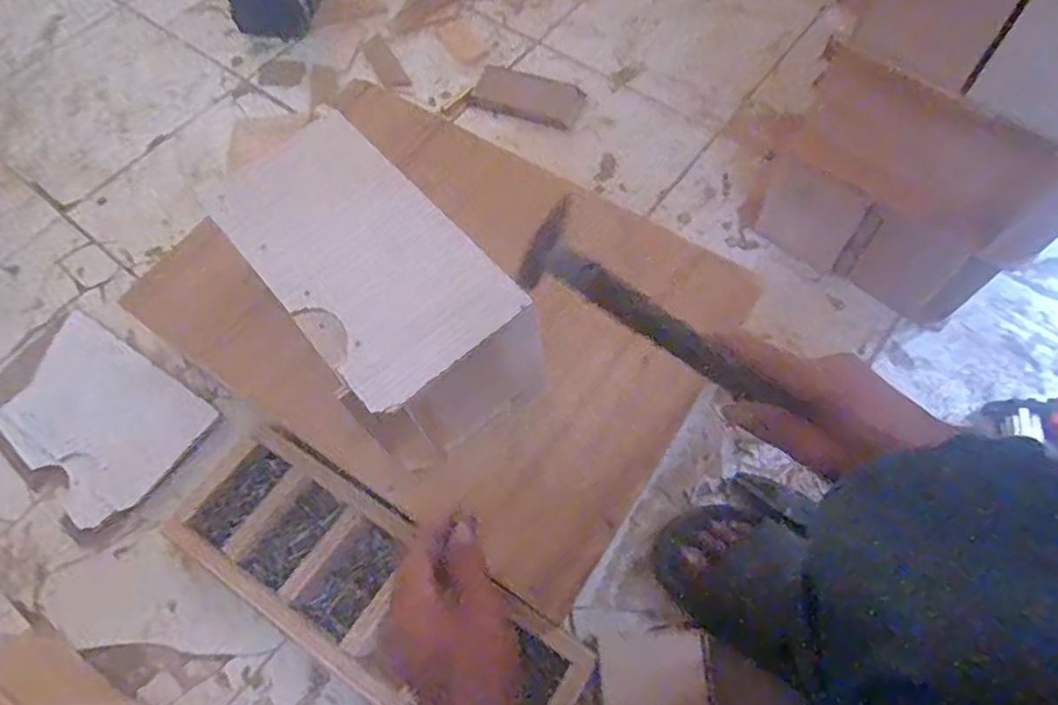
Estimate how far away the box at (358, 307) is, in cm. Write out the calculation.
Edges: (285, 140), (486, 422)
Real size ≈ 27.8 cm
Size in pixels = √((486 - 285)² + (422 - 140)²) = 346 px
Focal length ≈ 640 px
Distance from the camera = focal length · real size / size in pixels = 640 · 27.8 / 346 = 51.4 cm
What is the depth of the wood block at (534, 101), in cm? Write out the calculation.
Edges: (476, 83), (582, 111)
Real size ≈ 15.1 cm
Size in pixels = √((582 - 476)² + (111 - 83)²) = 110 px
Distance from the camera = focal length · real size / size in pixels = 640 · 15.1 / 110 = 87.9 cm
